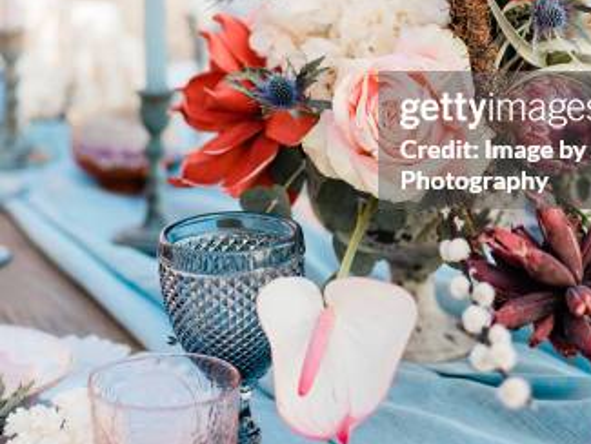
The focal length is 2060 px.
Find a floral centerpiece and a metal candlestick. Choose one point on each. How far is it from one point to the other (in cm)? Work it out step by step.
Floral centerpiece: pixel (375, 6), depth ≈ 129.2 cm
Metal candlestick: pixel (155, 173), depth ≈ 169.0 cm
Gap in the image plane ≈ 23.9 cm
Depth gap = 169.0 − 129.2 = 39.8 cm
Straight-line distance = √(gap in the image plane² + depth gap²) = √(23.9² + 39.8²) = 46.4 cm
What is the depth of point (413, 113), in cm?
124.1
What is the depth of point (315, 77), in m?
1.288
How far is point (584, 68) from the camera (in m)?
1.286
